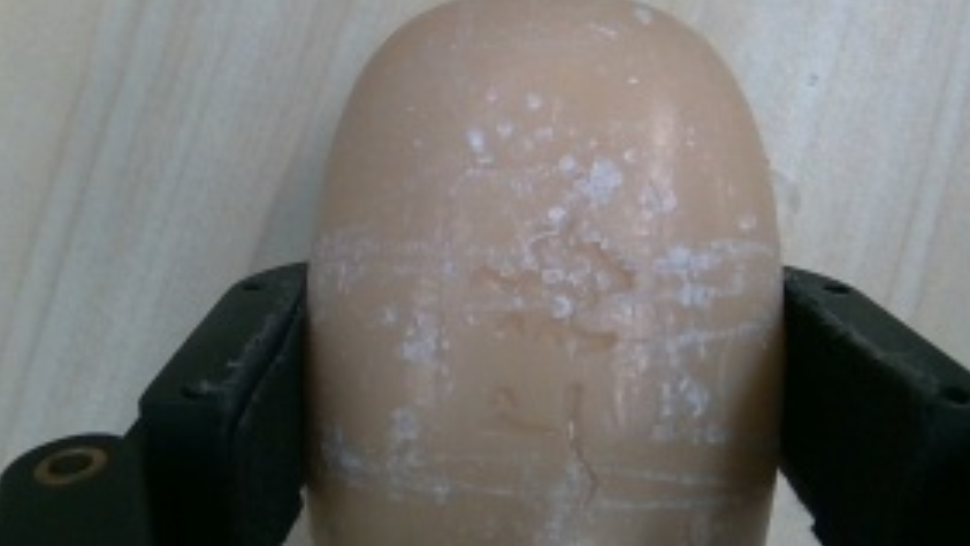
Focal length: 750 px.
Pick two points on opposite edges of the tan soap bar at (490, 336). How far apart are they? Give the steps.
True size ≈ 5.2 cm
Opposite edges: (312, 336), (781, 336)
Apparent size = 781 − 312 = 469 px
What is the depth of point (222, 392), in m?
0.07
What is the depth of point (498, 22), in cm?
8.3
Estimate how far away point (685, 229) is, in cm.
7.7
